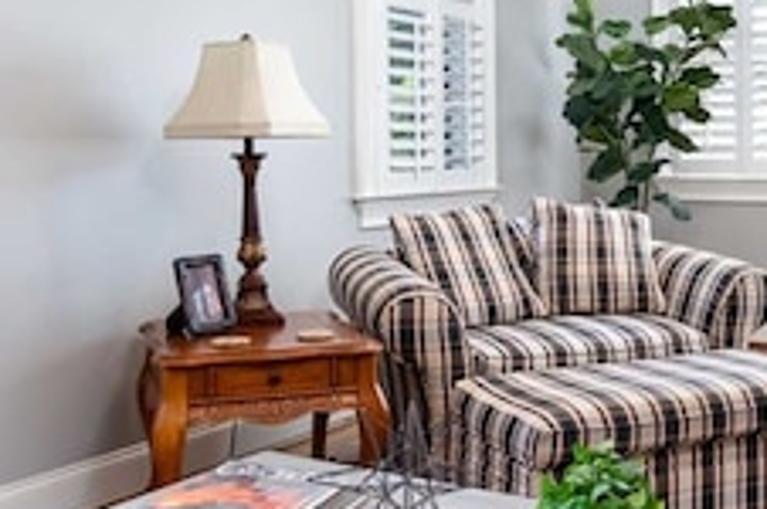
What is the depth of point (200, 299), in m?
3.064
